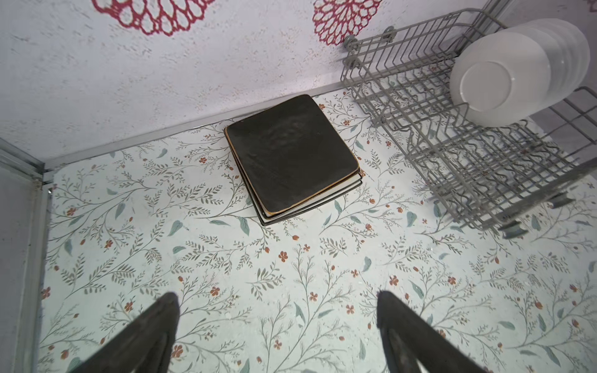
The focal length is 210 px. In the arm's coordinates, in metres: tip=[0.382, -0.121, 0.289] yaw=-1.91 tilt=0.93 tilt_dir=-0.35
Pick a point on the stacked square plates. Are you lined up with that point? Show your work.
Stacked square plates: pixel (291, 155)
Going straight down, the gripper lands at: (277, 298)
Offset right in the image ≈ 0.028 m
Offset up in the image ≈ 0.235 m
Image right, in the arm's axes = (cos(yaw), sin(yaw)) = (cos(-1.91), sin(-1.91)) = (-0.333, -0.943)
Image up, in the arm's axes = (-sin(yaw), cos(yaw)) = (0.943, -0.333)
Move = offset right × image right + offset up × image up = 0.028 × (-0.333, -0.943) + 0.235 × (0.943, -0.333) = (0.212, -0.105) m
New position = tip + move = (0.382, -0.121) + (0.212, -0.105) = (0.594, -0.226) m
Length of the move = √(0.212² + (-0.105)²) = 0.237 m
Lined up (within 0.02 m)? 0.237 ≥ 0.02, so no
